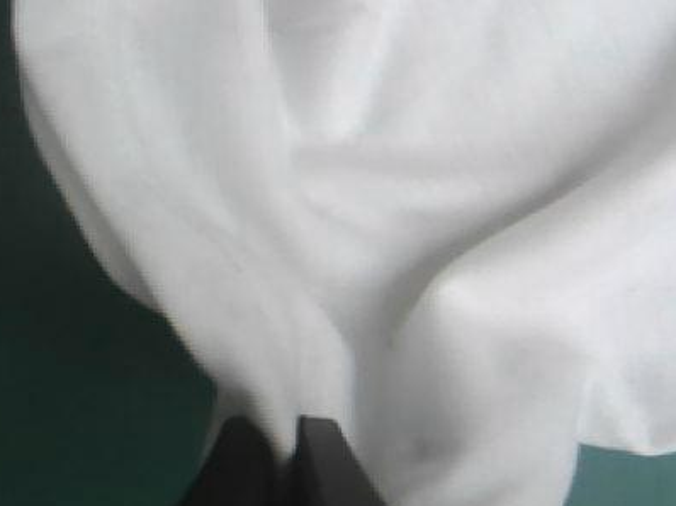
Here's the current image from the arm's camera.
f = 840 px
Distance of the spot at <349, 333> from the lens?
[A] 7.8 cm [B] 4.2 cm [C] 14.5 cm
=> [C] 14.5 cm
Report the depth value at the spot at <201, 374>.
[A] 7.2 cm [B] 15.3 cm
=> [B] 15.3 cm
How much distance separates the camera from the spot at <415, 26>?
[A] 117.6 cm [B] 27.6 cm [C] 13.4 cm [D] 57.0 cm
=> [C] 13.4 cm
How much distance separates the camera from the spot at <143, 72>?
[A] 13.2 cm [B] 8.9 cm
=> [A] 13.2 cm
How far into the scene is the spot at <316, 274>, counting from the camera?
[A] 24.2 cm [B] 14.1 cm
=> [B] 14.1 cm
dist the spot at <143, 72> to the spot at <415, 26>?
[A] 4.4 cm [B] 2.6 cm
=> [A] 4.4 cm
Check whether the distance from the camera to the spot at <211, 67> exceeds 5.7 cm.
[A] No [B] Yes
=> [B] Yes
